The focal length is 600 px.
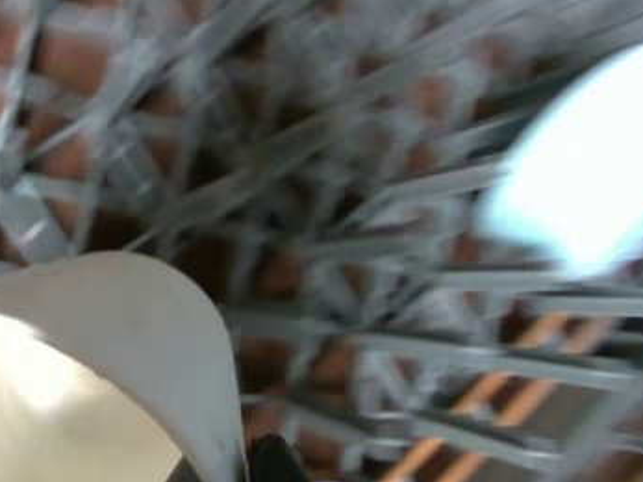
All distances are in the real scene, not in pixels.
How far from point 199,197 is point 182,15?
86 millimetres

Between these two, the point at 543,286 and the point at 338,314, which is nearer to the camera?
the point at 543,286

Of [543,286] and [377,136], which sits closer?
[543,286]

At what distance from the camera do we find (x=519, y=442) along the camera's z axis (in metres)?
0.264

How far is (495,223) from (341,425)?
4.86 inches

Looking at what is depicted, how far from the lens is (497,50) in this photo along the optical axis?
372mm

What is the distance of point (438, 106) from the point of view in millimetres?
351

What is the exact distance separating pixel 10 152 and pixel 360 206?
0.170 metres

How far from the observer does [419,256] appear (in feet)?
1.092

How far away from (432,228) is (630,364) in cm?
13.7

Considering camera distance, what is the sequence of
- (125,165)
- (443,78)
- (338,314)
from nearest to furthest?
(125,165) → (338,314) → (443,78)

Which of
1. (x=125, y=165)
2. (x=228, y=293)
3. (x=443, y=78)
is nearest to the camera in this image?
(x=125, y=165)

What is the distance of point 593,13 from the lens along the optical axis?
407mm

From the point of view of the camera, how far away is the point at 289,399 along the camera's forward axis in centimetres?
28.3

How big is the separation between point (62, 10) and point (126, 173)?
0.260 feet

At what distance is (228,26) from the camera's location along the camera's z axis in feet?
0.938

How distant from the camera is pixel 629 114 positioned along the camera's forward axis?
0.856 ft

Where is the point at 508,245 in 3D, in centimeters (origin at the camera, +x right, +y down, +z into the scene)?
(8.8, 0.2, 30.7)

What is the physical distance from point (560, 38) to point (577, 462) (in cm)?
25.0

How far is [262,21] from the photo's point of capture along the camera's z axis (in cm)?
29.5

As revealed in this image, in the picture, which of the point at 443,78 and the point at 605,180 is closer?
the point at 605,180

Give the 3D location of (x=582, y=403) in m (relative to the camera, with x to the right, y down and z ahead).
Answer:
(0.139, 0.088, 0.346)

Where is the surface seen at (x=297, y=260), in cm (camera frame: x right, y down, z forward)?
(-1.3, 1.0, 29.8)
